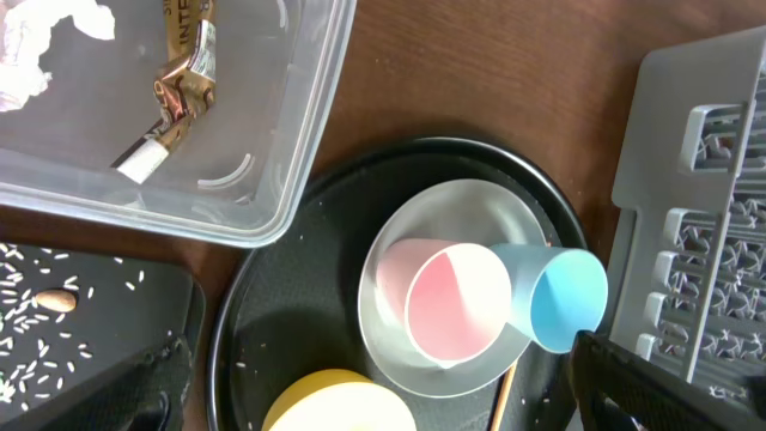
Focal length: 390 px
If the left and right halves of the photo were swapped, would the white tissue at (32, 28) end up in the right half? yes
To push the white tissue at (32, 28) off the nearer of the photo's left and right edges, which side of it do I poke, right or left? right
